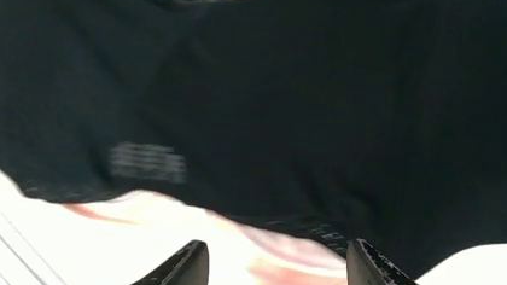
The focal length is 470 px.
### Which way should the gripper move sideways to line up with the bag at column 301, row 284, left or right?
right

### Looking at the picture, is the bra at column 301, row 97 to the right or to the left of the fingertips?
right

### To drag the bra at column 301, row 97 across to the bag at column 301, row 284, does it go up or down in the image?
down

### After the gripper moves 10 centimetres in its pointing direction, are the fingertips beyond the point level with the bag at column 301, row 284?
yes

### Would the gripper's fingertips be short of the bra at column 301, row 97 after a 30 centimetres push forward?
no

